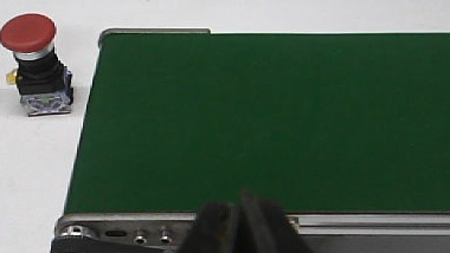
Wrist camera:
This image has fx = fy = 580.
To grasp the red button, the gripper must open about 1.4 inches.
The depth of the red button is 16.2 inches.
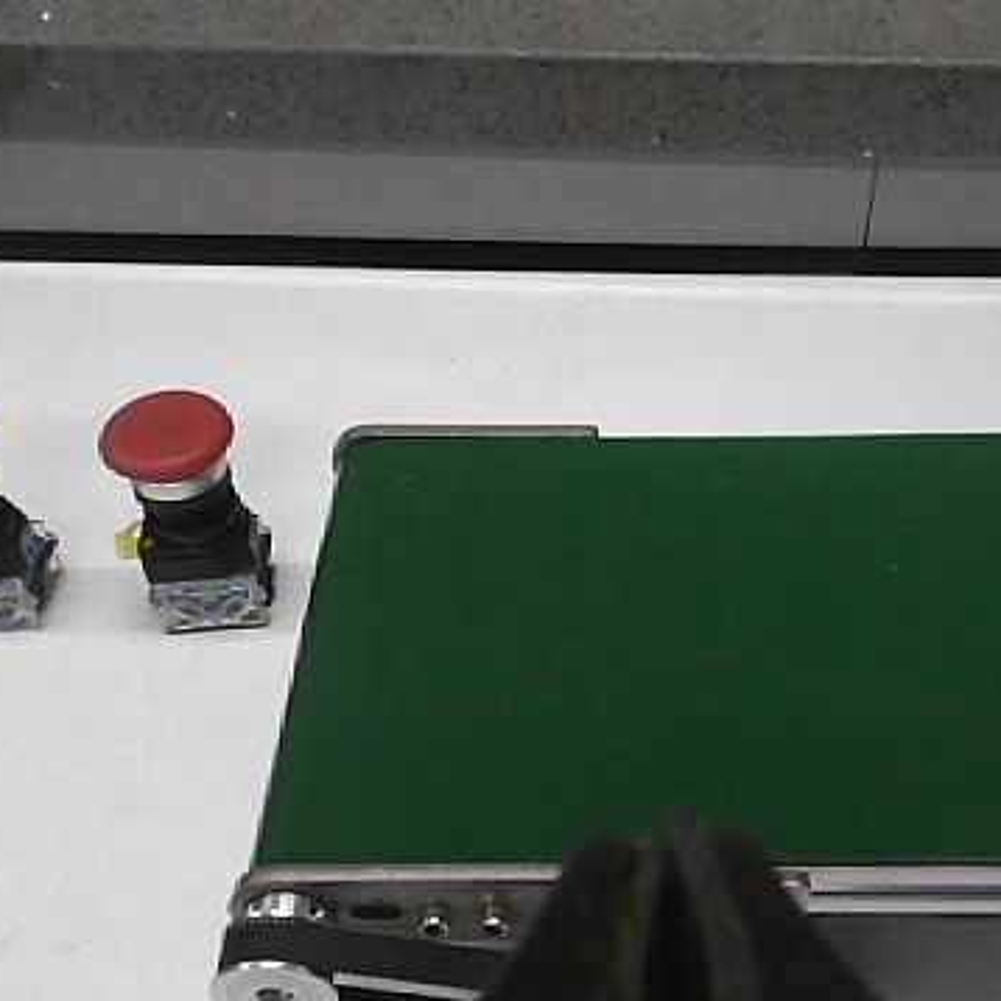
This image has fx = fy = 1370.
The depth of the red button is 16.1 inches.
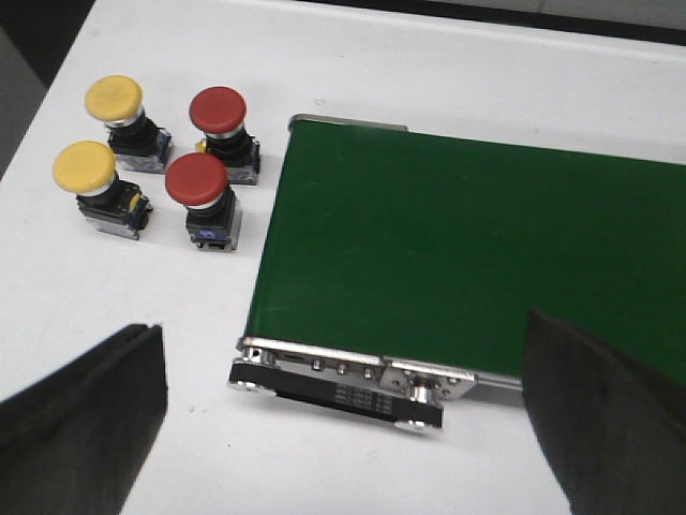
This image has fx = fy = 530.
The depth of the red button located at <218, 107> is 14.0 inches.
